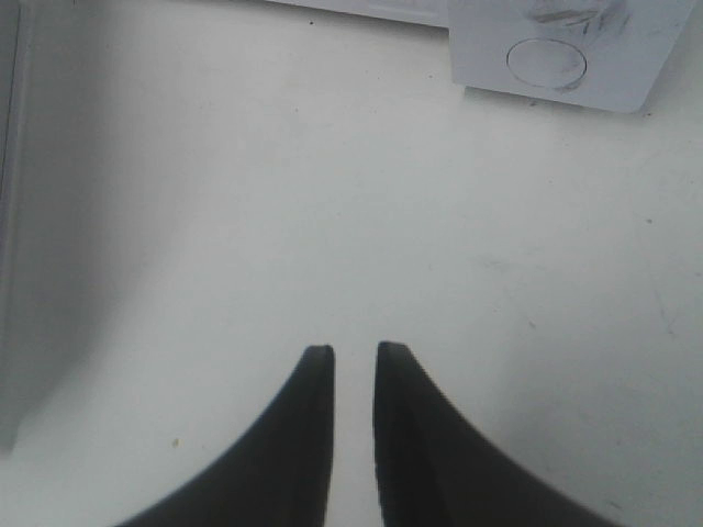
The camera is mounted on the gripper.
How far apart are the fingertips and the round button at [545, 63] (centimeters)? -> 20.3 cm
